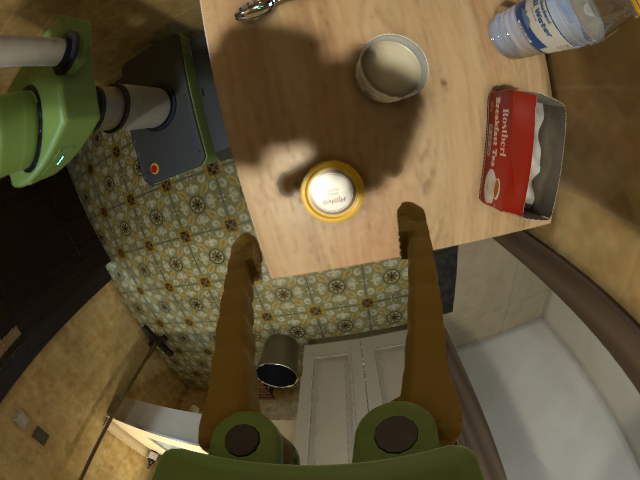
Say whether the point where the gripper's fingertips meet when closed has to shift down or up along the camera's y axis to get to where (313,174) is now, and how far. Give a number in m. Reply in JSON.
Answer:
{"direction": "up", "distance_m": 0.065}

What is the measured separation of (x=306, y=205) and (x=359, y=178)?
0.213 ft

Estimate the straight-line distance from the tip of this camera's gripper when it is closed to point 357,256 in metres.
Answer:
0.14

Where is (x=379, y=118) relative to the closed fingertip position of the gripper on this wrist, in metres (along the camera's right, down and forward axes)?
(0.058, -0.124, 0.067)

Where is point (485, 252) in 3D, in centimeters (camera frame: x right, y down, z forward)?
(94.7, 7.2, 122.4)

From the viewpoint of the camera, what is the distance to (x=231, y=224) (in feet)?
3.95

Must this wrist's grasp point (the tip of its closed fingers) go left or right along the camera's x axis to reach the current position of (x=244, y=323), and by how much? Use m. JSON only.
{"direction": "left", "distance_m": 0.035}

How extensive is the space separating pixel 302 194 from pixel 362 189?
0.07 metres

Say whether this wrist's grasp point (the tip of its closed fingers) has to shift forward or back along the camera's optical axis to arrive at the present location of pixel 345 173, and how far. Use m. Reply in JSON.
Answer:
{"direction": "forward", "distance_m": 0.086}

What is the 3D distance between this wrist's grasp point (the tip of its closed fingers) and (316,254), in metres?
0.14

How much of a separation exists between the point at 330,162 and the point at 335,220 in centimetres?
6.5

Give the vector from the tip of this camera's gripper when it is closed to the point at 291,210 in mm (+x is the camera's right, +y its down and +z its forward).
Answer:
(-38, -29, 113)

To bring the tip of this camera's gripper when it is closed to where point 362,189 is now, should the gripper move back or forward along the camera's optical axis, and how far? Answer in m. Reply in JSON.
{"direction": "forward", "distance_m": 0.092}

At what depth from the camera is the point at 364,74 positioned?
0.20m

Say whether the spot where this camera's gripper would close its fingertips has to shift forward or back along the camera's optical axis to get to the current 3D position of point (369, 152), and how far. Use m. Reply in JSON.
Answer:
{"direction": "forward", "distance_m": 0.083}

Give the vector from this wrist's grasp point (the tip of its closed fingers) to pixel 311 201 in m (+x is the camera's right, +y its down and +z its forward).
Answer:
(-0.014, -0.037, 0.101)

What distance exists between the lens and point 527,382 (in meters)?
1.06

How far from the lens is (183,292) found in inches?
55.22

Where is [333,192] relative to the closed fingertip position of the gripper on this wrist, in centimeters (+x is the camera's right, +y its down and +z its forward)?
(1.0, -4.6, 9.6)

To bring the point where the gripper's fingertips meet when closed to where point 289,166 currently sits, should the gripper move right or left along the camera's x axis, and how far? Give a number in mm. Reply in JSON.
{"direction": "left", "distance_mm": 38}
